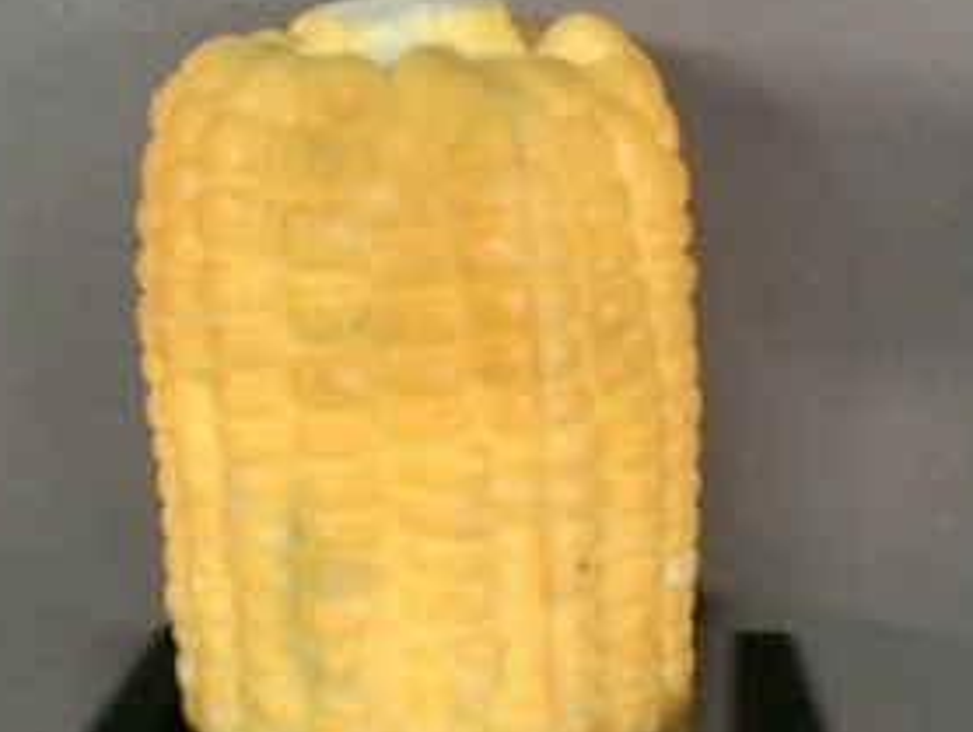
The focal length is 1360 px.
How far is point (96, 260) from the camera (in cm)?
14.9
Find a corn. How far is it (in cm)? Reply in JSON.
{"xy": [414, 225], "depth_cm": 10.2}
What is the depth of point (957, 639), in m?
0.157
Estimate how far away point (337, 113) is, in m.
0.103
